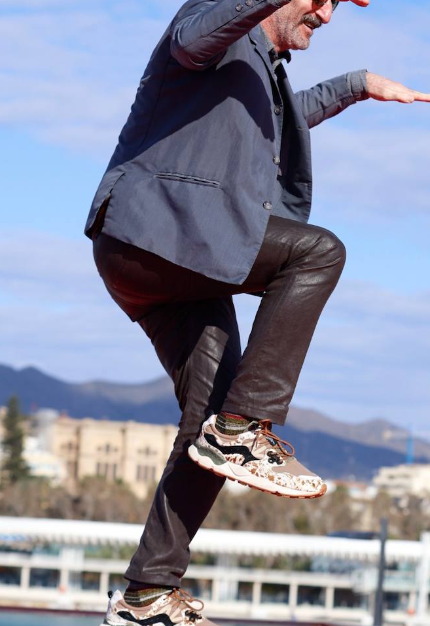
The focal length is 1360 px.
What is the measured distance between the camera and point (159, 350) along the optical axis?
11.0ft

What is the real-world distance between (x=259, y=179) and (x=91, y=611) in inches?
105

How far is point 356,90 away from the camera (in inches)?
145

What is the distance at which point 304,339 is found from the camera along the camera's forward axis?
3.13 m

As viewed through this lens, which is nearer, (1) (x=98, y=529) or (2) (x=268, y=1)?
(2) (x=268, y=1)

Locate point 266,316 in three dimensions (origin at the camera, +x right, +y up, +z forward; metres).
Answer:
(0.12, -0.01, 3.11)

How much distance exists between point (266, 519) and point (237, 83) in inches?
3034

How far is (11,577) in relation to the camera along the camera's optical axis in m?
65.0

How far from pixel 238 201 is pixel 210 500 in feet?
2.46

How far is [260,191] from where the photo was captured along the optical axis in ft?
10.1

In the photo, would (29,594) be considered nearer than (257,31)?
No

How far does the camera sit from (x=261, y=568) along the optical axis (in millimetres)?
68771

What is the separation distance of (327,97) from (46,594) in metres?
58.0

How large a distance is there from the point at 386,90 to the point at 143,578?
1434 millimetres

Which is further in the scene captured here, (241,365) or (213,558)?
(213,558)

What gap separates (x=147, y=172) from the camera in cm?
310

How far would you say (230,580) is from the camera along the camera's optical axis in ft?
203

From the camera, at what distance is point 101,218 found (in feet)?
10.4

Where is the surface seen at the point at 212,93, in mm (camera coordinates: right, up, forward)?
(-6, 501, 3105)

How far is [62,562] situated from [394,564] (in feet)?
58.5

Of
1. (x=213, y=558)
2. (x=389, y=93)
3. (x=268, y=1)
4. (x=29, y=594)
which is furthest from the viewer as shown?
(x=213, y=558)

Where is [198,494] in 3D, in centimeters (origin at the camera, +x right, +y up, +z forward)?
(-4, -43, 325)

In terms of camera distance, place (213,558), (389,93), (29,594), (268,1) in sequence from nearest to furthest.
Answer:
1. (268,1)
2. (389,93)
3. (29,594)
4. (213,558)
